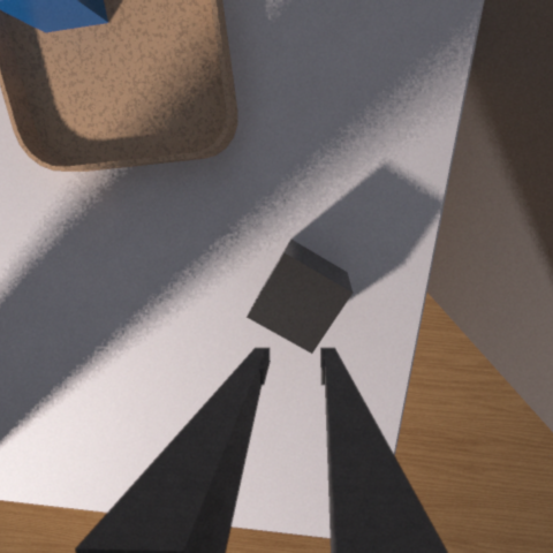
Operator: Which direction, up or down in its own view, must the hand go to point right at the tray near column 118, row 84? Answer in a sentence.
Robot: In the camera picture, the jaws need to travel toward the tray near column 118, row 84 by going up.
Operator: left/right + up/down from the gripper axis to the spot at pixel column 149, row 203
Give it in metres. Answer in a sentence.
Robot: To point right at the spot at pixel column 149, row 203, I need to shift 0.109 meters to the left and 0.053 meters up.
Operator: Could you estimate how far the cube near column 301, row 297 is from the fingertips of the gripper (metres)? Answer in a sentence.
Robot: The Euclidean distance from the gripper fingertips to the cube near column 301, row 297 is 0.072 meters.
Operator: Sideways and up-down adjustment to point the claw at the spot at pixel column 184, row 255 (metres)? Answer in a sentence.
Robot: The alignment correction needed for the spot at pixel column 184, row 255 in the gripper's frame is 0.087 meters to the left and 0.016 meters up.
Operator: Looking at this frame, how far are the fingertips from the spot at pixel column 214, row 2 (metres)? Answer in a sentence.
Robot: Right now, the spot at pixel column 214, row 2 is 0.198 meters from the gripper tips.
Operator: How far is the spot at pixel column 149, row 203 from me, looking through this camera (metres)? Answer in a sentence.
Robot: The image puts the spot at pixel column 149, row 203 at a depth of 0.252 meters.
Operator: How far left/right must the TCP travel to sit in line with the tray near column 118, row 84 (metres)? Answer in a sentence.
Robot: For the fingers to line up with the tray near column 118, row 84, the hand should shift 0.119 meters to the left.
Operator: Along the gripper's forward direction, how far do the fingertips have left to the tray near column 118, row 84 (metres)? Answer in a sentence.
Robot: The fingertips would draw level with the tray near column 118, row 84 after a forward move of 0.116 meters.
